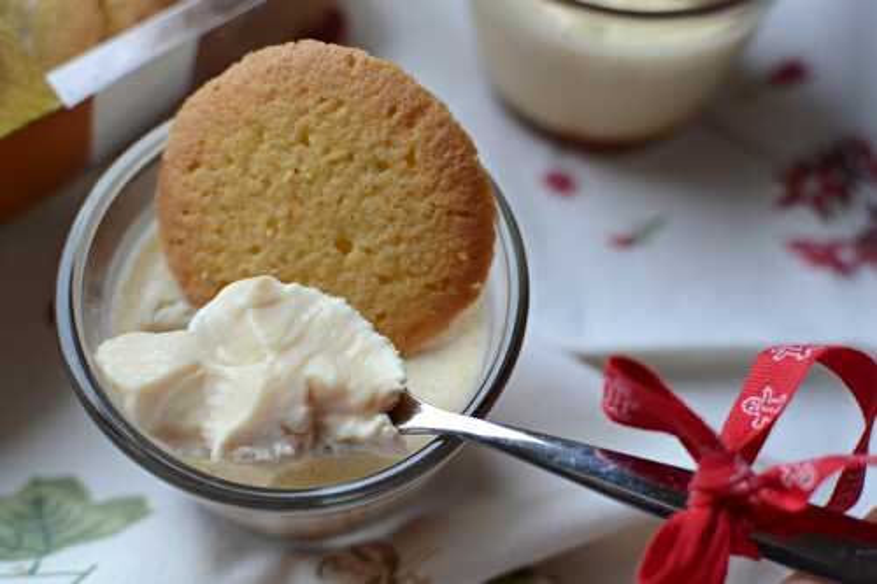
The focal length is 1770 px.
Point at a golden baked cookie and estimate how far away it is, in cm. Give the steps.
Position in the image: (327, 188)
Opposite edges: (172, 132), (491, 248)
Apparent span = √((491 − 172)² + (248 − 132)²) = 339 px
Actual span ≈ 6.1 cm
Distance = focal length × actual span ÷ apparent span = 1770 × 6.1 ÷ 339 = 31.8 cm
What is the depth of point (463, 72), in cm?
43.1
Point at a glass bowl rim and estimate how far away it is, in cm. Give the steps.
Position in the image: (206, 479)
Opposite edges: (55, 314), (486, 413)
Apparent span = √((486 − 55)² + (413 − 314)²) = 442 px
Actual span ≈ 7.8 cm
Distance = focal length × actual span ÷ apparent span = 1770 × 7.8 ÷ 442 = 31.2 cm
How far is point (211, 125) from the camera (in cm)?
32.2
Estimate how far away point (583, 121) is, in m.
0.41
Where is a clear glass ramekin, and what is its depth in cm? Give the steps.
Position in the image: (227, 497)
Opposite edges: (58, 283), (455, 451)
Apparent span = √((455 − 58)² + (451 − 283)²) = 431 px
Actual span ≈ 7.9 cm
Distance = focal length × actual span ÷ apparent span = 1770 × 7.9 ÷ 431 = 32.4 cm
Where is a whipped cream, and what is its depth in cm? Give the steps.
Position in the image: (262, 376)
Opposite edges: (104, 376), (402, 379)
Apparent span = √((402 − 104)² + (379 − 376)²) = 298 px
Actual span ≈ 5.0 cm
Distance = focal length × actual span ÷ apparent span = 1770 × 5.0 ÷ 298 = 29.7 cm
